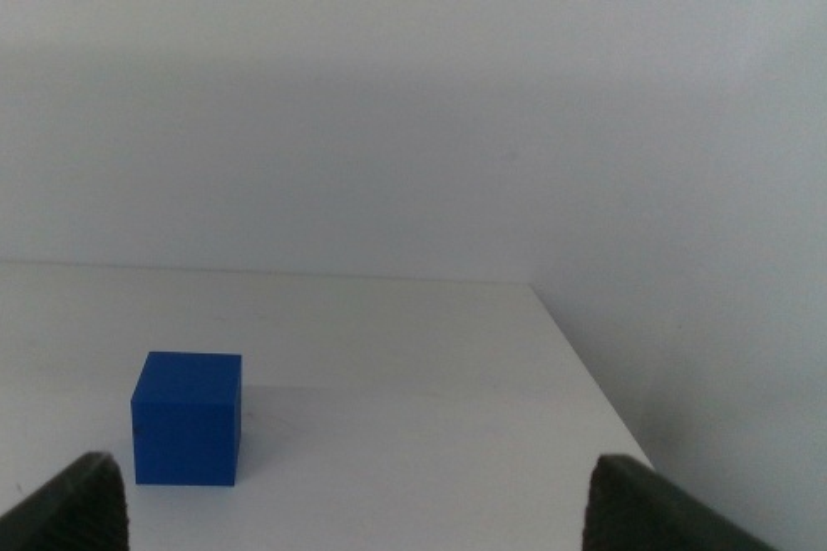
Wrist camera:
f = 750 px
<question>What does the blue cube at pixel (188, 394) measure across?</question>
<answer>To grasp the blue cube at pixel (188, 394), the gripper must open about 53 millimetres.</answer>
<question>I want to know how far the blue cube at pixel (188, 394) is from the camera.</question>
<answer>The distance from the camera to the blue cube at pixel (188, 394) is 377 millimetres.</answer>
